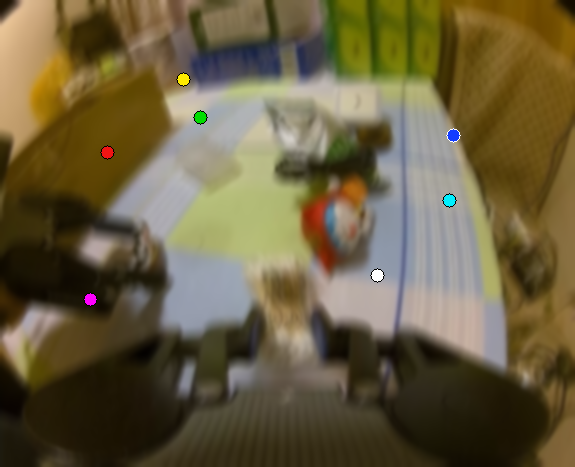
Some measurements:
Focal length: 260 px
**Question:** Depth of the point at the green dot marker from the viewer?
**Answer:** 0.442 m.

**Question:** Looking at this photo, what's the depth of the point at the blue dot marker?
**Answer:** 0.314 m.

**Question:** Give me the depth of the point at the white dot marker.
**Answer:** 0.203 m.

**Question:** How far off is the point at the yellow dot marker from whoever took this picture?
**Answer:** 0.574 m.

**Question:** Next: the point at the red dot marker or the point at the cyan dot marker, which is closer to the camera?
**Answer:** The point at the cyan dot marker.

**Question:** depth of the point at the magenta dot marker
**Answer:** 0.138 m.

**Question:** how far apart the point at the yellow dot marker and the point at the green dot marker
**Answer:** 0.268 m.

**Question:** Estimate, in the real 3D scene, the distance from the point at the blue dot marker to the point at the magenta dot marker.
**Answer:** 0.458 m.

